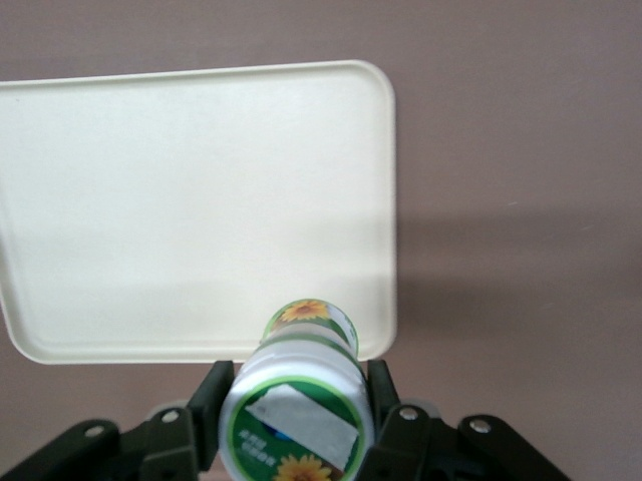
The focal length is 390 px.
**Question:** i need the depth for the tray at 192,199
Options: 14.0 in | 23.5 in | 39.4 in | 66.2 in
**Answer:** 14.0 in

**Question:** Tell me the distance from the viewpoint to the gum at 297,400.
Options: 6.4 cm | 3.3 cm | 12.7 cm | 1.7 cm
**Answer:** 12.7 cm

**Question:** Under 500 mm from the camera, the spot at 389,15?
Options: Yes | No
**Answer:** Yes

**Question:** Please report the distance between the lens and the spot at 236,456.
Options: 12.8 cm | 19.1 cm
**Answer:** 12.8 cm

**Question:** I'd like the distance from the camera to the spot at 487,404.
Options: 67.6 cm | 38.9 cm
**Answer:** 38.9 cm

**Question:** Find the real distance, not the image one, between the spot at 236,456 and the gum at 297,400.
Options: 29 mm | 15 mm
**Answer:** 29 mm

